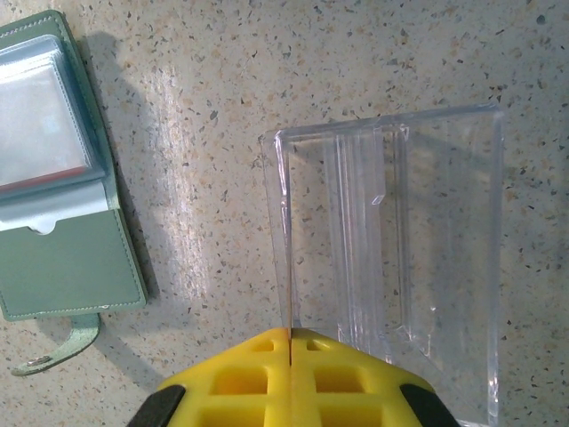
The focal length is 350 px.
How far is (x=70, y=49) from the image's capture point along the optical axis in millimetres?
173

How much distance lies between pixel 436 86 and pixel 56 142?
7.33 inches

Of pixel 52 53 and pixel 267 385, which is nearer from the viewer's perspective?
pixel 267 385

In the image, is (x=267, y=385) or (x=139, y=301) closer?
(x=267, y=385)

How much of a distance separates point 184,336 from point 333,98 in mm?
156

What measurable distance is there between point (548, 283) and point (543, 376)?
0.05 meters

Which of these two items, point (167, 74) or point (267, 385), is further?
point (167, 74)

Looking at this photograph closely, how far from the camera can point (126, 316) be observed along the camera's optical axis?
0.692 ft

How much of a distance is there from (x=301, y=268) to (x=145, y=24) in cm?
14.3

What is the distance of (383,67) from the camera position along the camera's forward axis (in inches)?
5.96

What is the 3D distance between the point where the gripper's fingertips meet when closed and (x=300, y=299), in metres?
0.09

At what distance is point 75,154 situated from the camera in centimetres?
17.7

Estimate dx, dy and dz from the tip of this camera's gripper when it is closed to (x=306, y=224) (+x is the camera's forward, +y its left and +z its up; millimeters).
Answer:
(81, -9, 31)

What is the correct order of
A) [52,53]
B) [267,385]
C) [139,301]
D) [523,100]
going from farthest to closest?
[139,301], [52,53], [523,100], [267,385]

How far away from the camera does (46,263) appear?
7.99 inches

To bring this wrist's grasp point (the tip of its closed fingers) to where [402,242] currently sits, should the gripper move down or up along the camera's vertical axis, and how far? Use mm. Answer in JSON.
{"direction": "up", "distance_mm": 22}

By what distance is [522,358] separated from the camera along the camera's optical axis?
16.8 cm

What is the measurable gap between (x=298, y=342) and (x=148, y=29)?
0.541 feet

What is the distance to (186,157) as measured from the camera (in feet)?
0.59

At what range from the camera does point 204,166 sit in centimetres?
17.9

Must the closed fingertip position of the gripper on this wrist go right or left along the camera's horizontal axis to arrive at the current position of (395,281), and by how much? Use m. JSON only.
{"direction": "right", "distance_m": 0.053}

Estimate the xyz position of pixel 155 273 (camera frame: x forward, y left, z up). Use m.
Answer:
(0.199, 0.075, -0.032)

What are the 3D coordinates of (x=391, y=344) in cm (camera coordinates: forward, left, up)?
(18.0, -5.5, -6.6)

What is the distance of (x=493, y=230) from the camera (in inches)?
6.19

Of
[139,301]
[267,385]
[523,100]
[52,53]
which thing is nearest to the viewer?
[267,385]

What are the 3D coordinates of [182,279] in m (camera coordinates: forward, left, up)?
(0.196, 0.058, -0.035)
